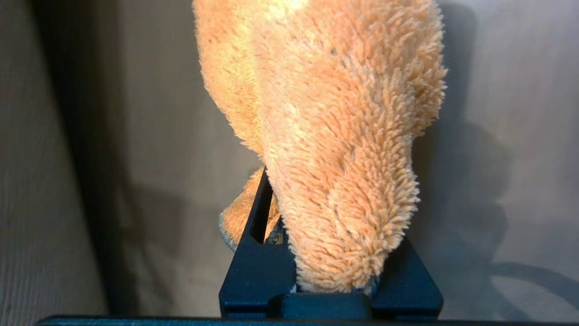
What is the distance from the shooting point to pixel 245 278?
0.070 m

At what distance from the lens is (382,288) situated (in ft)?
0.225

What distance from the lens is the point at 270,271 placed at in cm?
7.2

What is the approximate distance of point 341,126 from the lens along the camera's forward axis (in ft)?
0.210

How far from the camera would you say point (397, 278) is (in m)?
0.071

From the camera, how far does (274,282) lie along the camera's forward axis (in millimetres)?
69
